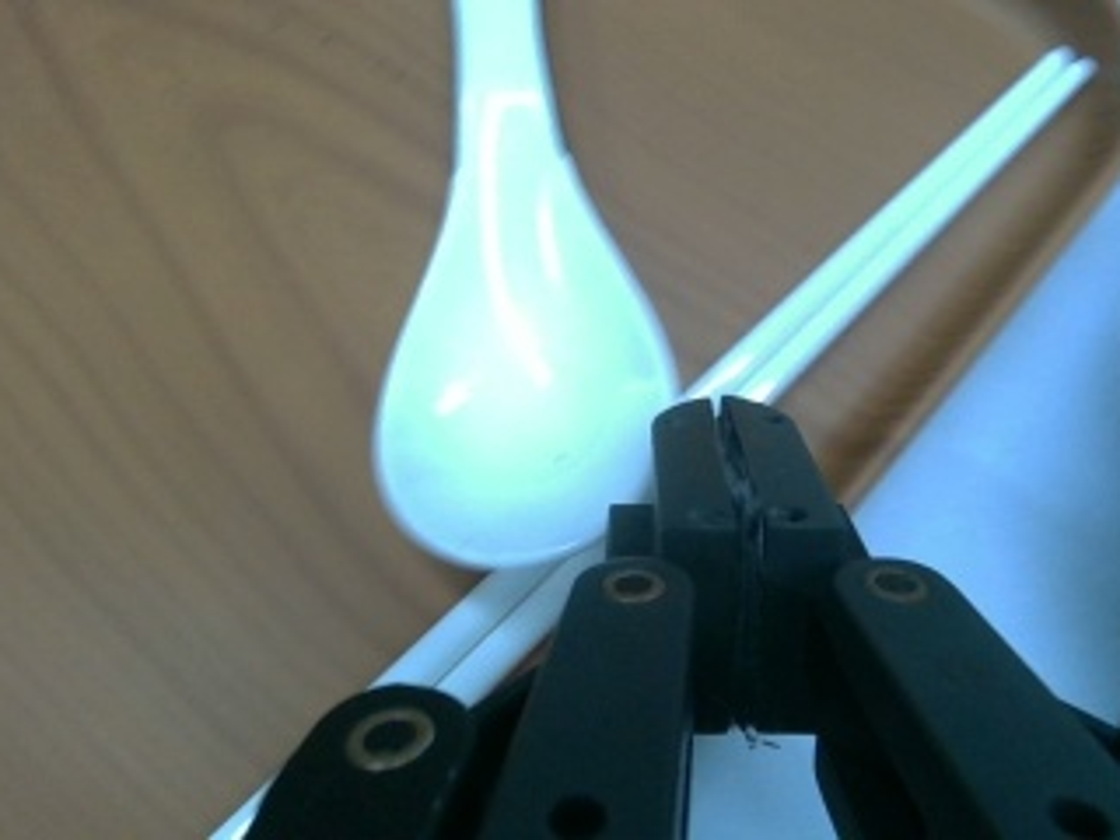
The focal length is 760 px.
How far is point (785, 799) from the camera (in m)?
0.116
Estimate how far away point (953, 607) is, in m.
0.067
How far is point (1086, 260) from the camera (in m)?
0.133
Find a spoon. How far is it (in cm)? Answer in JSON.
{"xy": [526, 386], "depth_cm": 13.0}
